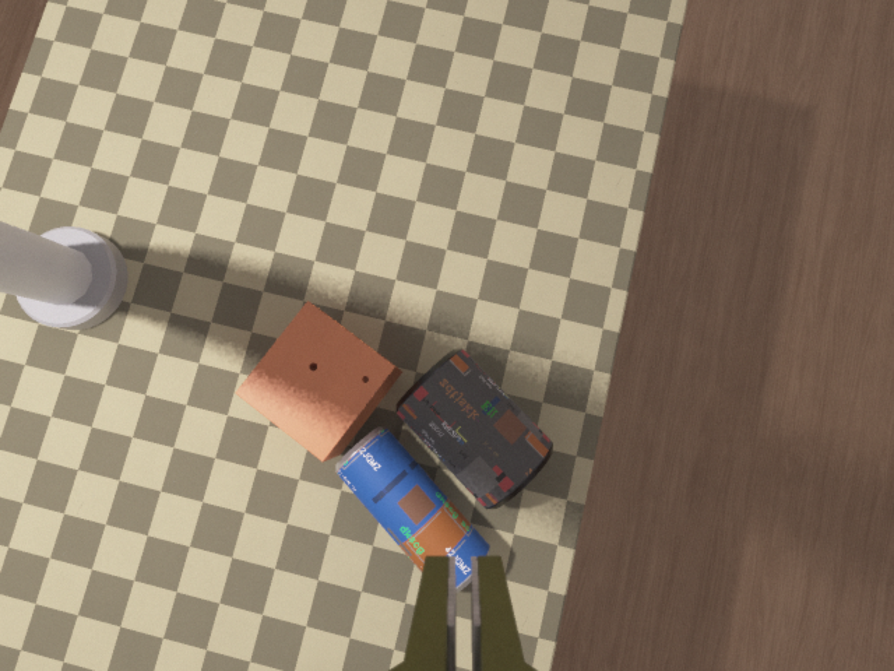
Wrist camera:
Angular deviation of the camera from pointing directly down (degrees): 7 deg
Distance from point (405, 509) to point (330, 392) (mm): 105 millimetres
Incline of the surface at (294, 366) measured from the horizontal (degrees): 0 deg
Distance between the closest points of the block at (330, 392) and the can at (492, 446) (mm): 16 millimetres
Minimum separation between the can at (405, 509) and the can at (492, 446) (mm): 16 millimetres
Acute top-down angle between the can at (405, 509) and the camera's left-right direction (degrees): 48 deg
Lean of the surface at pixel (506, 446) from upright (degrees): 78 deg
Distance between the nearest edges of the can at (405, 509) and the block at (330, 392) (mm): 6 millimetres
